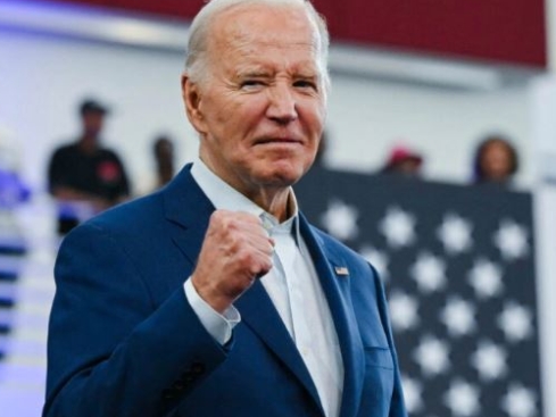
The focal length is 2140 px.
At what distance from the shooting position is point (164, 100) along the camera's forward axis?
13.0 meters

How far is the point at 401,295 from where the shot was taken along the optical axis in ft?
37.2

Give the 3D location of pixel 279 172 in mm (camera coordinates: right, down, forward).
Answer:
(2, -49, 2885)

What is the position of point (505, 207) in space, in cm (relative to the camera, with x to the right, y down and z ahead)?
(123, -1, 1157)

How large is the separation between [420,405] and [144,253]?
8.49m

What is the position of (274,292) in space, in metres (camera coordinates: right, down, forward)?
(0.00, 0.12, 2.96)

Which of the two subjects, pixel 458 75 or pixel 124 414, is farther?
pixel 458 75

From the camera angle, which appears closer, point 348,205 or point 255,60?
point 255,60

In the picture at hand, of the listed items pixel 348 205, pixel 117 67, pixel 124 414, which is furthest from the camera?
pixel 117 67

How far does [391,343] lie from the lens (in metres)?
3.17

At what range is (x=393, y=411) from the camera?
318cm

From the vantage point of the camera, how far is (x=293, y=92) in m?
2.91

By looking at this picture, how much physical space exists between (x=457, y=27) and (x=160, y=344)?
1182 centimetres

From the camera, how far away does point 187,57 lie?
302cm

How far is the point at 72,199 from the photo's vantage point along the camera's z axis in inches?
430

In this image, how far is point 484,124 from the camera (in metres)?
14.2

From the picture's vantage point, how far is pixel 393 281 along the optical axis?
37.0ft

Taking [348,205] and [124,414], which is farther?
[348,205]

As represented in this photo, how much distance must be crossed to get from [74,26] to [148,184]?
202 cm

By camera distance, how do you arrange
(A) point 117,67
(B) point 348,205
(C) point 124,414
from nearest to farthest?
(C) point 124,414, (B) point 348,205, (A) point 117,67

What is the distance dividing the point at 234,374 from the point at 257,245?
0.27 meters

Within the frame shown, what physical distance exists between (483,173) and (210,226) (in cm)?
910

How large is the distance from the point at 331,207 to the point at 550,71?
422cm
